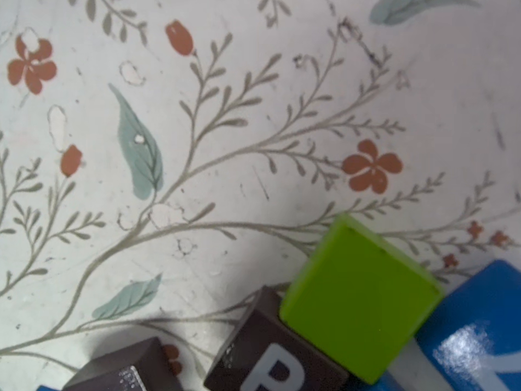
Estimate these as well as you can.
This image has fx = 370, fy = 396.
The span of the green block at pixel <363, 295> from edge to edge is 3 centimeters.
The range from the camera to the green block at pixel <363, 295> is 9 centimeters.
